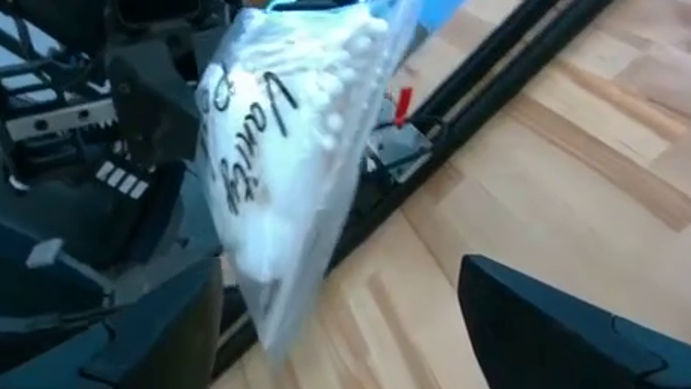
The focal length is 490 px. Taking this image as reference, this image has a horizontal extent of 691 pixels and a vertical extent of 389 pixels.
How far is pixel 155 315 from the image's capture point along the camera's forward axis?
0.075 meters

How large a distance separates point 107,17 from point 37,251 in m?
1.918

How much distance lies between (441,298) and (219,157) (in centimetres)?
34.2

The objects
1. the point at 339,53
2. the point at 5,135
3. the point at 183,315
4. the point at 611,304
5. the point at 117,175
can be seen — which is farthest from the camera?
the point at 117,175

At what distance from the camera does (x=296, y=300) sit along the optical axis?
11.2 cm

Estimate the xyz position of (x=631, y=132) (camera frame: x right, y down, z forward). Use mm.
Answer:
(217, -47, 395)

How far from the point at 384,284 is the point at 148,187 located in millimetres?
1415

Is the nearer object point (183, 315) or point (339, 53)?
point (183, 315)

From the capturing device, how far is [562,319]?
0.078m

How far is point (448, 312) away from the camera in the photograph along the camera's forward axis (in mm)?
422

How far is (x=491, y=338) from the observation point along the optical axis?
9.8cm

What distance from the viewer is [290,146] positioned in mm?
112

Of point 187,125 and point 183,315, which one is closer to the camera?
point 183,315

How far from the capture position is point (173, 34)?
0.230m

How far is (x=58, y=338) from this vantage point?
0.477 m

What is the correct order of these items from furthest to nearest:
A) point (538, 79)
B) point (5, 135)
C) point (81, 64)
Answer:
point (538, 79) → point (81, 64) → point (5, 135)

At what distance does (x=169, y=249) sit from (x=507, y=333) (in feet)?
6.769

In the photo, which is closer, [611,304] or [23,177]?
[23,177]

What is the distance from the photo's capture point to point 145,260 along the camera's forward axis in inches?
75.99

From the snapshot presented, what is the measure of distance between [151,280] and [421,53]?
1.656 metres

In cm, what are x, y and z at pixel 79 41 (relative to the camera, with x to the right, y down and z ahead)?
(-14.5, -8.3, 25.8)

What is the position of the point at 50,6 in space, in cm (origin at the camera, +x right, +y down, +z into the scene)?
(-15.4, -9.8, 24.6)
